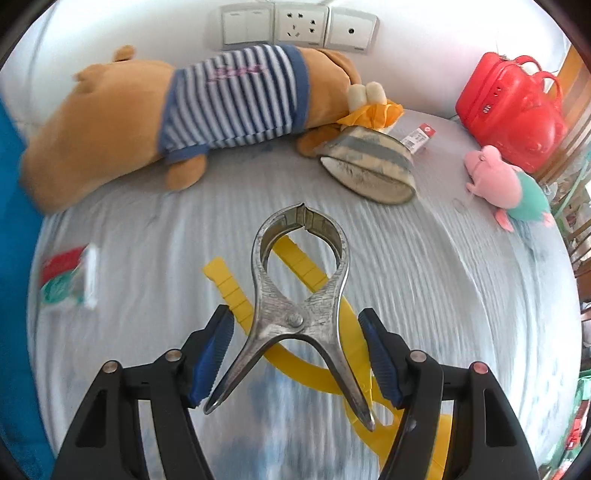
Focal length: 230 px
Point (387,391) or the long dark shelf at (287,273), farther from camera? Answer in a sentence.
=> This photo doesn't show any long dark shelf.
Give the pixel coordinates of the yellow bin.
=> I'd need a view that shows the yellow bin, and this one doesn't.
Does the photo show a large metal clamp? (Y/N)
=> Y
